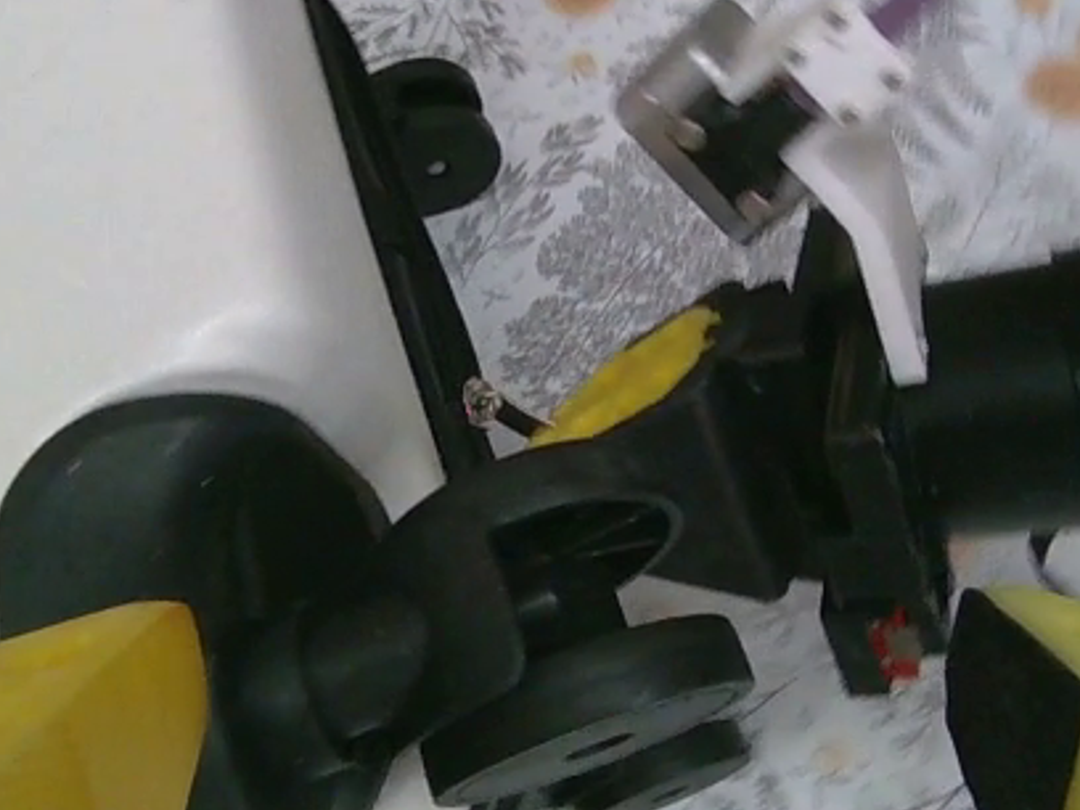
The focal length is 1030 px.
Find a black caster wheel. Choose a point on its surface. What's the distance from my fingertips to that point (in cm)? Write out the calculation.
Where the fingertips would meet: pixel (579, 646), depth ≈ 9.4 cm
Black caster wheel: pixel (591, 678), depth ≈ 15.9 cm
Forward = object depth − fingertip depth = 15.9 − 9.4 = 6.5 cm
Right of the fingertips ≈ 0.3 cm
Down from the fingertips ≈ 2.9 cm
Distance = √(forward² + right² + down²) = √(6.5² + 0.3² + 2.9²) = 7.1 cm
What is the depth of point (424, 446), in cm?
23.6
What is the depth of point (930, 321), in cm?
21.1
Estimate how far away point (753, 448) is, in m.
0.224
